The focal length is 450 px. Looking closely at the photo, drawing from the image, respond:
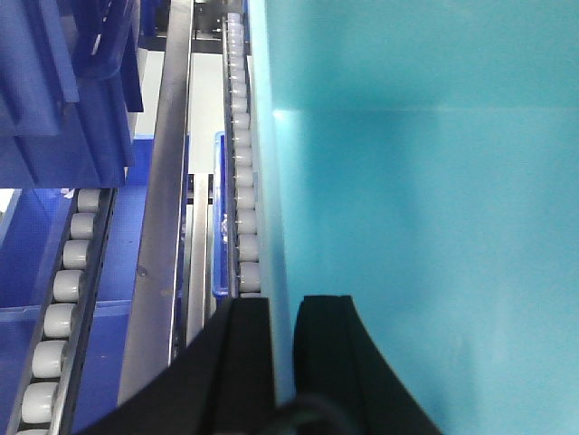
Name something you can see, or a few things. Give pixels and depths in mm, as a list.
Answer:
- long steel rail (163, 227): 450 mm
- pale aqua bin (416, 227): 204 mm
- roller track (61, 299): 416 mm

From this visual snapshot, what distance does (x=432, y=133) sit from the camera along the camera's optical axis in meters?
0.218

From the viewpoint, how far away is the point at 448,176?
21.0 centimetres

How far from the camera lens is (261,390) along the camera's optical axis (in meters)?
0.080

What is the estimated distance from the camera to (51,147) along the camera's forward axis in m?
0.452

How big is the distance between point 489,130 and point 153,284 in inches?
12.13

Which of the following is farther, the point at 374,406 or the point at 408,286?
the point at 408,286

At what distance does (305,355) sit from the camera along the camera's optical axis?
3.40 inches

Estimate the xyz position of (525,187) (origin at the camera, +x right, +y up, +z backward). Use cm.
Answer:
(11.6, 0.5, -21.3)

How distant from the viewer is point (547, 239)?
0.685 feet

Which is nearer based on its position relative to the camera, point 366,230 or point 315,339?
point 315,339

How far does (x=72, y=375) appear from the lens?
0.376 m

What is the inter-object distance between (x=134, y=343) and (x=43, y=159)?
0.217 metres

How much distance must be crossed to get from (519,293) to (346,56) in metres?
0.132

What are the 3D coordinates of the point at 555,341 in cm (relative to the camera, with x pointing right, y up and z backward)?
(12.2, -6.3, -19.9)

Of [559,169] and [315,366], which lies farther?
[559,169]

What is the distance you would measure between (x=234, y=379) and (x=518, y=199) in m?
0.179

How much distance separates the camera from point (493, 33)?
8.35 inches
